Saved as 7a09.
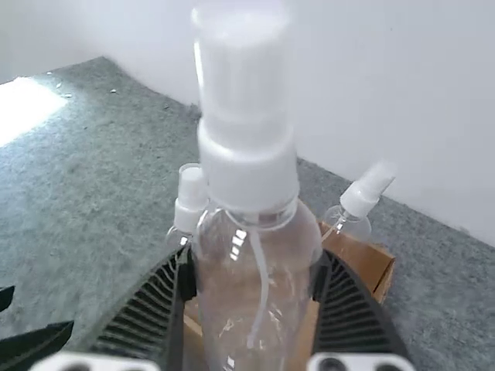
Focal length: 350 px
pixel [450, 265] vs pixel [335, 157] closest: pixel [450, 265]
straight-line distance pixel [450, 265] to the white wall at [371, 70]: 23.9 cm
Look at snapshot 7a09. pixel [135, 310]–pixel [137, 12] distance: 61.3 cm
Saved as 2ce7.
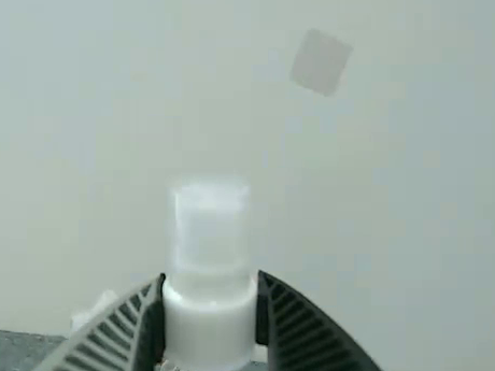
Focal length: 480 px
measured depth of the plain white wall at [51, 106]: 49.2 cm
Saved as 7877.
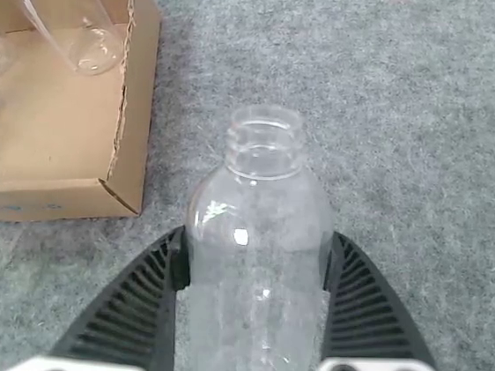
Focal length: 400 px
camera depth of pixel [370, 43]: 29.5 cm
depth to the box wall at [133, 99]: 24.5 cm
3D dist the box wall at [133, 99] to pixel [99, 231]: 8.6 cm
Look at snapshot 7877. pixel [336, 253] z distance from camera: 12.2 cm
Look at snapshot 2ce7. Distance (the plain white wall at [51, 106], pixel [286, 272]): 33.5 cm
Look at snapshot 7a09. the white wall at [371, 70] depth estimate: 40.7 cm
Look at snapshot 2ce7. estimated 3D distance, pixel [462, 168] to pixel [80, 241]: 48.4 cm
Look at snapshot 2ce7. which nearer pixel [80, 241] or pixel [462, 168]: pixel [80, 241]
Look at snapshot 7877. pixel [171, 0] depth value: 33.5 cm
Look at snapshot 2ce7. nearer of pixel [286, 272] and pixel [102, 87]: pixel [102, 87]
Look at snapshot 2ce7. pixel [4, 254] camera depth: 51.3 cm
